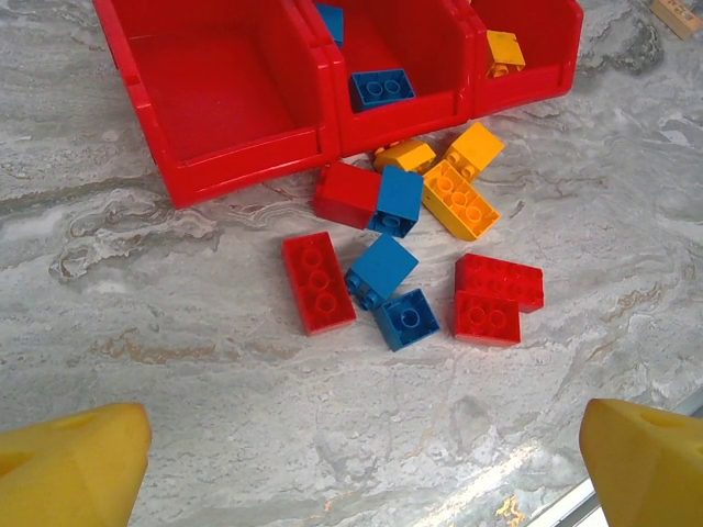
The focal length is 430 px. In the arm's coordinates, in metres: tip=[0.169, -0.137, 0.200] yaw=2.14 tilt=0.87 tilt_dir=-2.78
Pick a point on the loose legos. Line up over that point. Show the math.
Loose legos: at (385, 269)
Spot straight below the gripper: (291, 437)
Gap right in the picture ≈ 0.053 m
Gap up in the picture ≈ 0.104 m
Picture right, in the arm's axes = (cos(yaw), sin(yaw)) = (cos(2.14), sin(2.14)) = (-0.539, 0.842)
Picture up, in the arm's axes = (-sin(yaw), cos(yaw)) = (-0.842, -0.539)
Move = gap right · picture right + gap up · picture up = 0.053 · (-0.539, 0.842) + 0.104 · (-0.842, -0.539) = (-0.116, -0.011) m
Goal = tip + move = (0.169, -0.137) + (-0.116, -0.011) = (0.053, -0.148) m
Length of the move = √((-0.116)² + (-0.011)²) = 0.117 m
Lined up already (within 0.02 m)? 0.117 ≥ 0.02, so no
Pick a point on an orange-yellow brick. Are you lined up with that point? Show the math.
Orange-yellow brick: at (505, 49)
Spot straight below the gripper: (291, 437)
Gap right in the picture ≈ 0.171 m
Gap up in the picture ≈ 0.325 m
Picture right, in the arm's axes = (cos(yaw), sin(yaw)) = (cos(2.14), sin(2.14)) = (-0.539, 0.842)
Picture up, in the arm's axes = (-sin(yaw), cos(yaw)) = (-0.842, -0.539)
Move = gap right · picture right + gap up · picture up = 0.171 · (-0.539, 0.842) + 0.325 · (-0.842, -0.539) = (-0.366, -0.031) m
Goal = tip + move = (0.169, -0.137) + (-0.366, -0.031) = (-0.197, -0.168) m
Length of the move = √((-0.366)² + (-0.031)²) = 0.367 m
Lined up (within 0.02 m)? 0.367 ≥ 0.02, so no
